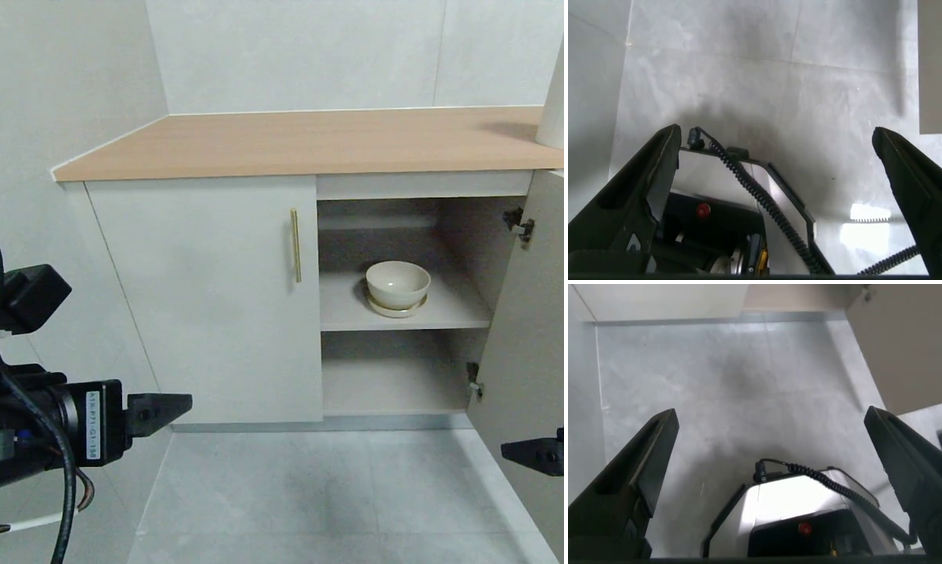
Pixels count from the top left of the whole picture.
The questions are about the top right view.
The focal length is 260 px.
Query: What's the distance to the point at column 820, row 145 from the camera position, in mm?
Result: 695 millimeters
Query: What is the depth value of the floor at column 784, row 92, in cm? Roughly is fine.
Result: 72 centimeters
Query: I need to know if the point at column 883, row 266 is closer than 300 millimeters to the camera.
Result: no
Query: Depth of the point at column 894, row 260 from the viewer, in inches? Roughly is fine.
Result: 25 inches
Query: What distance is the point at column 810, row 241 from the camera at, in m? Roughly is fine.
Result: 0.49 meters
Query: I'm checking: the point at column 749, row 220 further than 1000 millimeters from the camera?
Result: no
